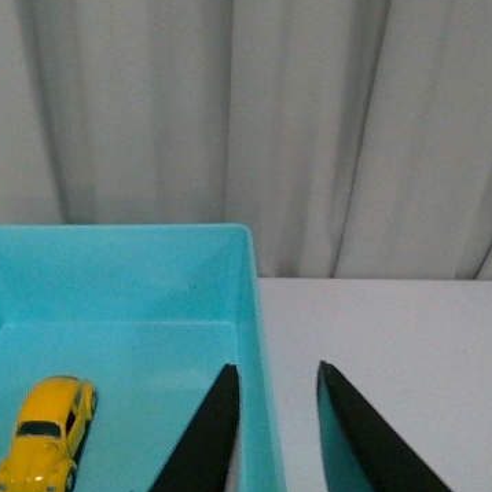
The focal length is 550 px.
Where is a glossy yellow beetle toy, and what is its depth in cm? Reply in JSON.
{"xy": [48, 440], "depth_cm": 36.2}
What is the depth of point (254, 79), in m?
0.47
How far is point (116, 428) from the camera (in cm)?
41.2
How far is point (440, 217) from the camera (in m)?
0.55
